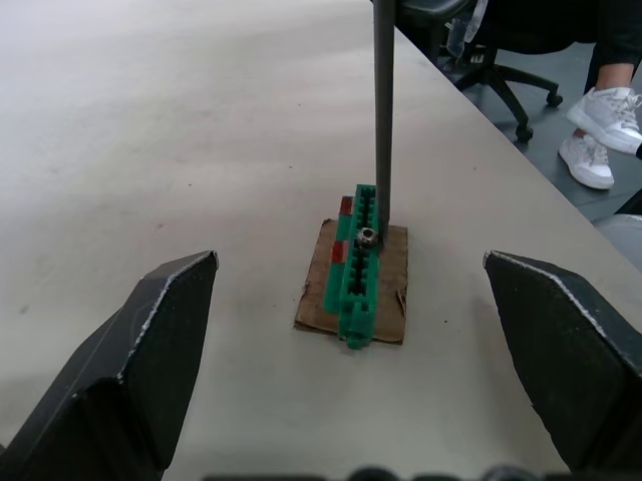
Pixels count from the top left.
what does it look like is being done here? it looks like a thin rod, maybe a screwdriver, is being used on a screw in the green part.
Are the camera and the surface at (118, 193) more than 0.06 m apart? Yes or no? yes
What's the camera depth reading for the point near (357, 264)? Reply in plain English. The camera is 0.102 m from the point near (357, 264).
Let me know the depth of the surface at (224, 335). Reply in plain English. 0.104 m.
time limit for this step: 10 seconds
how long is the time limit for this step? the time limit for this step is 10 seconds.
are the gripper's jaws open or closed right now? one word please open
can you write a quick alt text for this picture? a robot gripper's view of a green plastic part on a piece of cardboard, with a thin dark rod touching it on a pale table.
